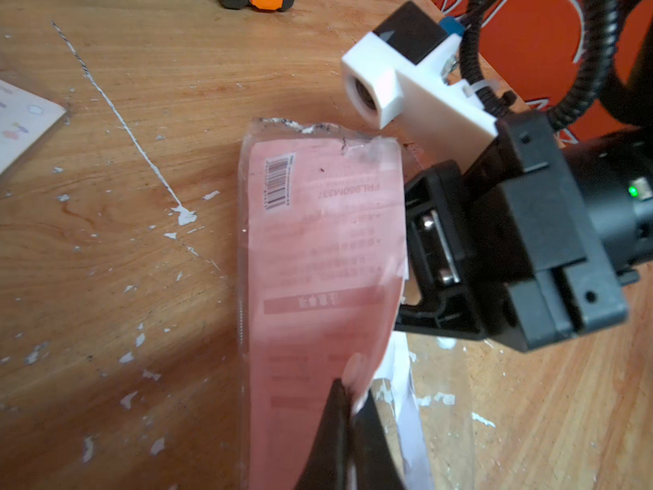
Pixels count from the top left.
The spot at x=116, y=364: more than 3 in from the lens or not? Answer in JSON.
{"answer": true}

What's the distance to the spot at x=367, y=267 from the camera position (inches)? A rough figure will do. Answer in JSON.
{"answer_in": 4}

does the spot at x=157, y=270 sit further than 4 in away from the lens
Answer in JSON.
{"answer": true}

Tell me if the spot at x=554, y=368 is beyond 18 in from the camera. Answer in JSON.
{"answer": false}

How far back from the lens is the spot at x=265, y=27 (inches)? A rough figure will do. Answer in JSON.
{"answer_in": 11}

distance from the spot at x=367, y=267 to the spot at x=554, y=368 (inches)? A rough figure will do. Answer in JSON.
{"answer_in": 8}

